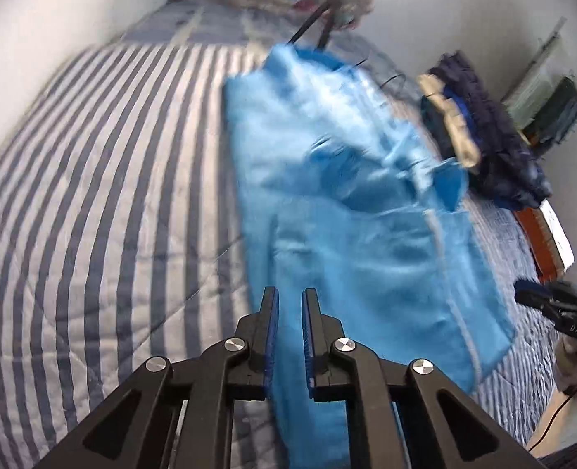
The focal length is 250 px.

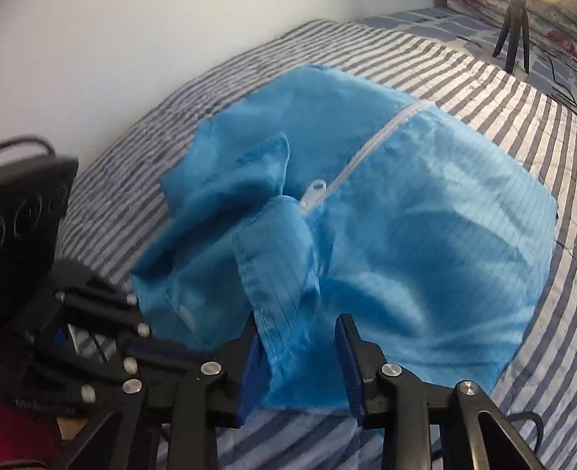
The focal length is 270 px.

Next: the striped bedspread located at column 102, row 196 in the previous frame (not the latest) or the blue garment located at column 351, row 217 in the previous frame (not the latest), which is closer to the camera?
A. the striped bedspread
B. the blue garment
A.
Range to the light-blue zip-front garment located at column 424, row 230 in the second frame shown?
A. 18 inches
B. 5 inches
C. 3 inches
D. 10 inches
B.
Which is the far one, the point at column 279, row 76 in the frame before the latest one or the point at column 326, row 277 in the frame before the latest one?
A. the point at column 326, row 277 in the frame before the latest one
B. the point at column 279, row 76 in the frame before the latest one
B.
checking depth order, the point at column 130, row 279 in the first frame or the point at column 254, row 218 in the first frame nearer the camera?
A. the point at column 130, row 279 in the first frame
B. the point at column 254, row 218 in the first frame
A.
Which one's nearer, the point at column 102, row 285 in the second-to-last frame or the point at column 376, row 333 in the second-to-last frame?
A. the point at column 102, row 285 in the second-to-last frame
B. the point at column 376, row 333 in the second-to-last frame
A.
